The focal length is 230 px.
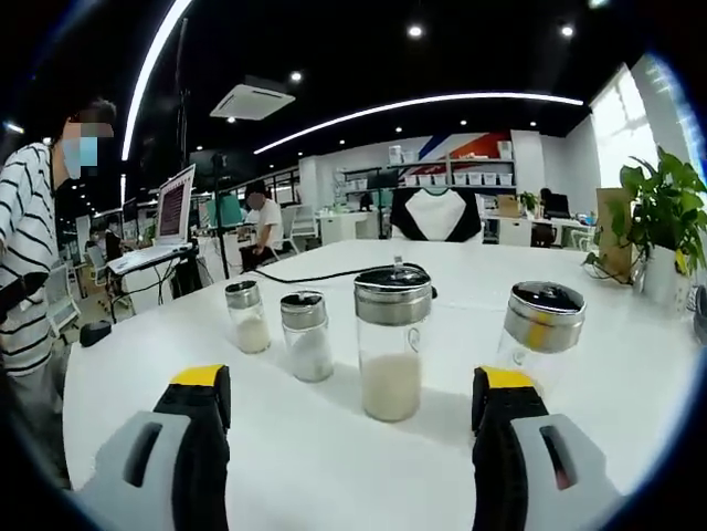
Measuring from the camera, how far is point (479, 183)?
389.8 cm

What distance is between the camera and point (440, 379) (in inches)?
8.03

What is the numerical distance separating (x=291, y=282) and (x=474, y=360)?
43.1 cm

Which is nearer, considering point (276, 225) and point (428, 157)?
point (276, 225)

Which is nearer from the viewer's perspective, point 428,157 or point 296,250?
point 296,250

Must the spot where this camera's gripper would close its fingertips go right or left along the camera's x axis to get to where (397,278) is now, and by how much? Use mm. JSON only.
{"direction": "right", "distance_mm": 19}

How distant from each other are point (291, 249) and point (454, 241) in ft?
6.26

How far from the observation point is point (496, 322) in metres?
0.29

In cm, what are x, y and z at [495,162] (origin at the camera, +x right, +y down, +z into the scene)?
(289.0, -206.1, 369.4)

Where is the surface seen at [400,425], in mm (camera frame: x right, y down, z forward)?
(41, 133, 157)

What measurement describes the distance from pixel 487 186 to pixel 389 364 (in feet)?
15.73

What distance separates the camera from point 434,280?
0.49m

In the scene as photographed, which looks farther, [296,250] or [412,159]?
[412,159]

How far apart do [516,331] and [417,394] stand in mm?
97

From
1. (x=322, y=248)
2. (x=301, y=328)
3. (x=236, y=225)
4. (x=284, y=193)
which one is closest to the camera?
(x=301, y=328)

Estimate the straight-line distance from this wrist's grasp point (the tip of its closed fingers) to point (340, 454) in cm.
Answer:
9.0

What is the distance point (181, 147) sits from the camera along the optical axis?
58.6 centimetres

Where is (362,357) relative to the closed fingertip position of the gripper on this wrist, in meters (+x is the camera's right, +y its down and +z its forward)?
(-0.003, 0.011, 0.030)

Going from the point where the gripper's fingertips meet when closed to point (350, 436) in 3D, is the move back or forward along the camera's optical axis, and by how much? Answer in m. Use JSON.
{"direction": "forward", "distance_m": 0.023}

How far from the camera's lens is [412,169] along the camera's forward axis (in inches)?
192.78

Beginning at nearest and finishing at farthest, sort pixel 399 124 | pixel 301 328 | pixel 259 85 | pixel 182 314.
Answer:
1. pixel 301 328
2. pixel 182 314
3. pixel 259 85
4. pixel 399 124

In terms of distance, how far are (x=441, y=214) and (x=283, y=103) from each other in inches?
111.27

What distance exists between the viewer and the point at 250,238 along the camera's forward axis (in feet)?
7.48

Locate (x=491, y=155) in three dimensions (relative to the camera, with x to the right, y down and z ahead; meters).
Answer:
(2.933, -2.298, 3.862)

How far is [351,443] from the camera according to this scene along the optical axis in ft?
0.47

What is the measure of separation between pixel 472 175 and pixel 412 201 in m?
3.79

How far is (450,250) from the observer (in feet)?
2.54
